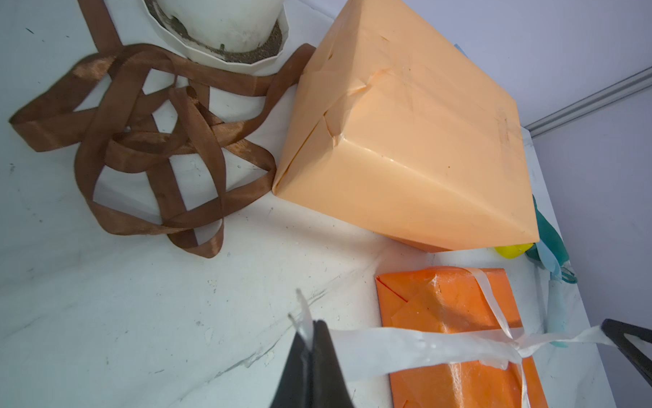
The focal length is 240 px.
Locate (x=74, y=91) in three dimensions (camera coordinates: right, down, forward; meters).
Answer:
(-0.203, -0.085, 0.184)

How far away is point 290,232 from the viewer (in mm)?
254

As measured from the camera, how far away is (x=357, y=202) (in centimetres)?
23.3

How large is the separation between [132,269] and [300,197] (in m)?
0.147

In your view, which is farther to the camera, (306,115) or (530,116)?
(530,116)

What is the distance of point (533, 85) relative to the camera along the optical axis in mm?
584

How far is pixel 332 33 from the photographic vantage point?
0.753ft

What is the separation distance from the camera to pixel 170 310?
0.610 feet

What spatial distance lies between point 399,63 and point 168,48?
0.226m

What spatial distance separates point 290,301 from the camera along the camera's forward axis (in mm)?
236

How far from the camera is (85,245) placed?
0.557 ft

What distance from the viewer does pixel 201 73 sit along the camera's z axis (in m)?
0.242

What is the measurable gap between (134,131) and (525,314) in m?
0.604

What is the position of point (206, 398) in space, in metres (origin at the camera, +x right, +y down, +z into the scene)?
(-0.091, 0.138, 0.184)

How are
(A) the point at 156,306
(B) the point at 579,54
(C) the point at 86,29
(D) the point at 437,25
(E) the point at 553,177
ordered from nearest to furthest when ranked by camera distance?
(A) the point at 156,306 < (C) the point at 86,29 < (D) the point at 437,25 < (B) the point at 579,54 < (E) the point at 553,177

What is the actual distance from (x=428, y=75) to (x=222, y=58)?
21.5 centimetres

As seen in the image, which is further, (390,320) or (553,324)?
(553,324)
